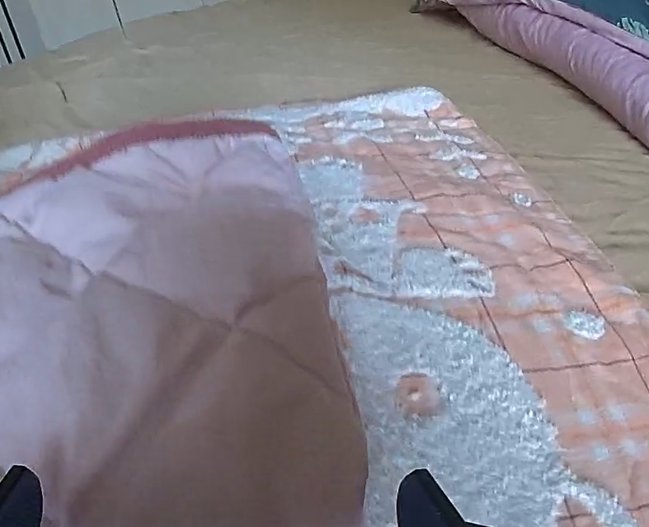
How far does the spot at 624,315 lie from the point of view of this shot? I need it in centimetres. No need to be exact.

26

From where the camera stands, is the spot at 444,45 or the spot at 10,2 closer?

spot at 444,45

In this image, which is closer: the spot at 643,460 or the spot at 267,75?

spot at 643,460

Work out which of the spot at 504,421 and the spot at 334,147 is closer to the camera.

spot at 504,421

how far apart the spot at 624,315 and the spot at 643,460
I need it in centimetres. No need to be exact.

10

